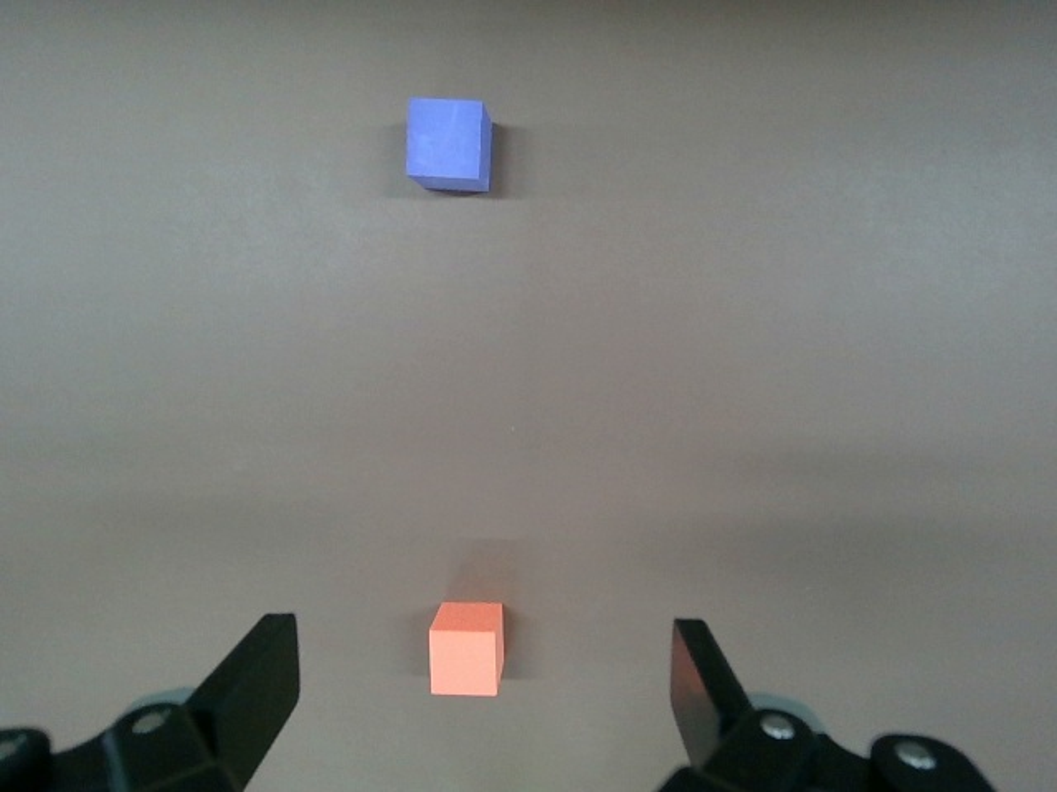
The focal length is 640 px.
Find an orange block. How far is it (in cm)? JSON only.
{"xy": [468, 649], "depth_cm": 57.5}
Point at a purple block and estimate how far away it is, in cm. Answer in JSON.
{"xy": [450, 142], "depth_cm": 51.0}
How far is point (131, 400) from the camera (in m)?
0.622
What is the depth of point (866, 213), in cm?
55.9
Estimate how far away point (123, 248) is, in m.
0.601
